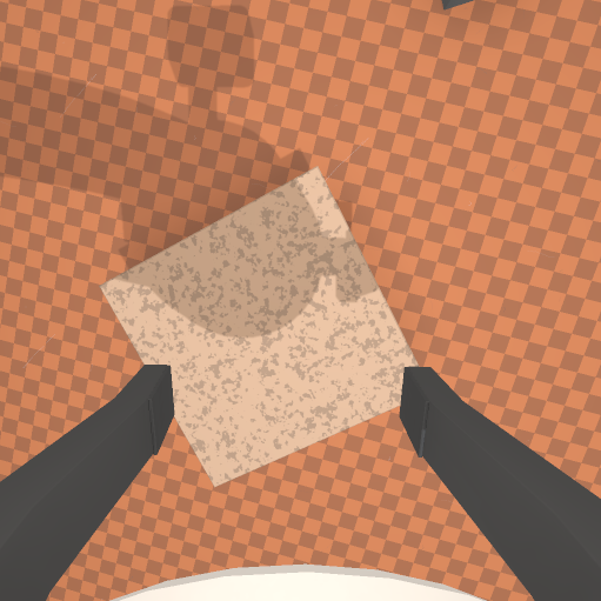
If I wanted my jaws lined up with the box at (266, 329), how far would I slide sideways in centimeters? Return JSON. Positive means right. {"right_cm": -1.0}
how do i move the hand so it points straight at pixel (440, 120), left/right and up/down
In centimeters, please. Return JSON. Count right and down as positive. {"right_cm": 10.4, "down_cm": -10.3}
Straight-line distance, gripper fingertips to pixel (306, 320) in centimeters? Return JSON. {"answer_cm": 8.6}
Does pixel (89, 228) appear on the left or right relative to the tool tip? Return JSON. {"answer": "left"}
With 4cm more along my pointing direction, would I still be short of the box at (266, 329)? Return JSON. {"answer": true}
